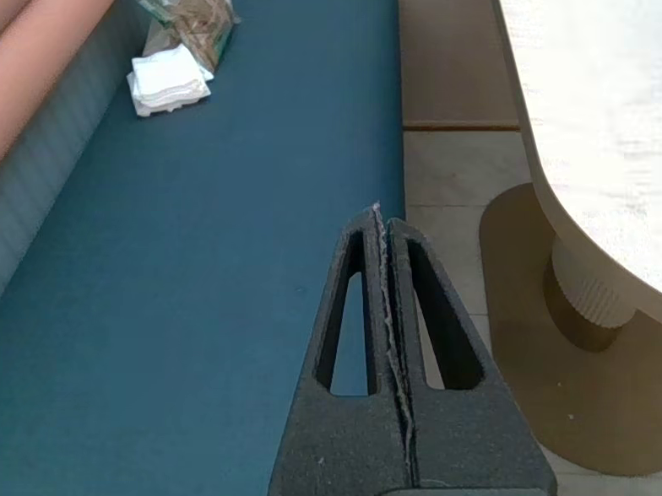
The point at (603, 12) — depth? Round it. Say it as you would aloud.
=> twenty inches
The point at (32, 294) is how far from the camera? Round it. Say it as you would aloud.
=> twenty-eight inches
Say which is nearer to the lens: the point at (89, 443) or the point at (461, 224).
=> the point at (89, 443)
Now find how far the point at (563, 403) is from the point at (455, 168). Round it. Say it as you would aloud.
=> thirty inches
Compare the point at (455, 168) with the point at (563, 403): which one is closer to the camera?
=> the point at (563, 403)
